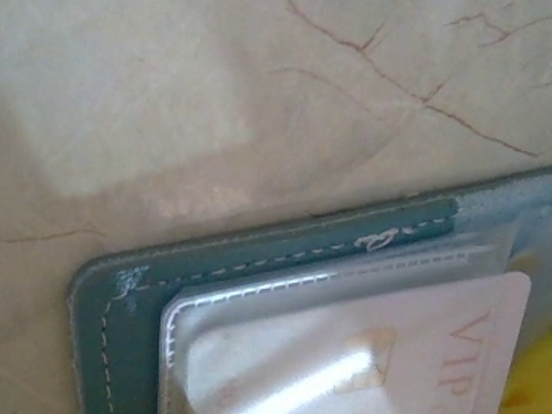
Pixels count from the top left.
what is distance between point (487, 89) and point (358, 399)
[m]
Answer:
0.05 meters
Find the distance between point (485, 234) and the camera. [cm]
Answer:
10 centimeters
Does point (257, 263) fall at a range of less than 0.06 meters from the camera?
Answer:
No
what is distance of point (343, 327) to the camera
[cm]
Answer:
9 centimeters
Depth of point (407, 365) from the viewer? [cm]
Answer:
9 centimeters
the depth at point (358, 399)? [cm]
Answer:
9 centimeters
